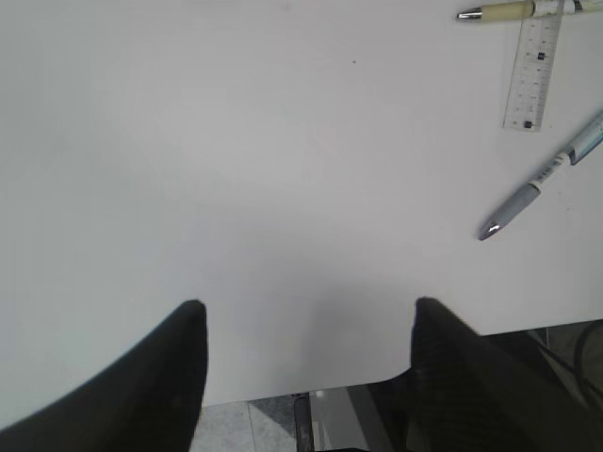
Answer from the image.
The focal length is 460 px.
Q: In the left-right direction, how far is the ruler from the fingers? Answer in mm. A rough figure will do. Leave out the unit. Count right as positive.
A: 170
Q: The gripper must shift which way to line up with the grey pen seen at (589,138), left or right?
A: right
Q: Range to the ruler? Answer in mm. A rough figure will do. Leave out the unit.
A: 352
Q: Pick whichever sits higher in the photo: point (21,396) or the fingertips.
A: the fingertips
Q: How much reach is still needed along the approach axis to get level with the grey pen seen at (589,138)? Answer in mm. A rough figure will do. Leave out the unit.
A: 247
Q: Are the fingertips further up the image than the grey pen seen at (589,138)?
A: no
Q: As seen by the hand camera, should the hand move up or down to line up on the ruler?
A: up
